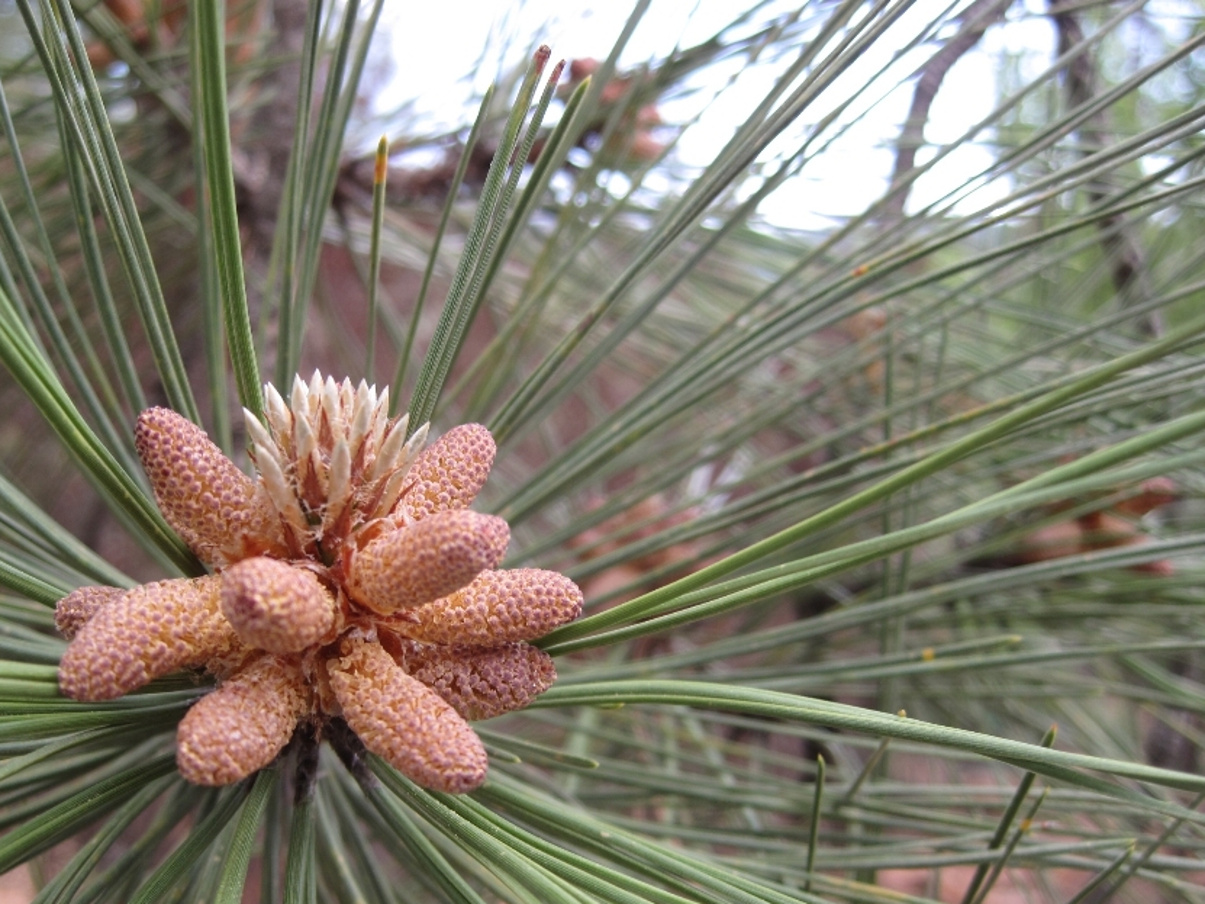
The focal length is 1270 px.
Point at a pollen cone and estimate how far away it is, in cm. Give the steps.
Location: (499, 610)
Edge pixels: (399, 630), (580, 592)
Size in the image = √((580 − 399)² + (630 − 592)²) = 185 px
Real size ≈ 2.2 cm
Depth = focal length × real size / size in the image = 1270 × 2.2 / 185 = 15.1 cm
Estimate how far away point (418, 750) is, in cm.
13.8
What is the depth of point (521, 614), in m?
0.15
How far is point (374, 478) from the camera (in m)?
0.16
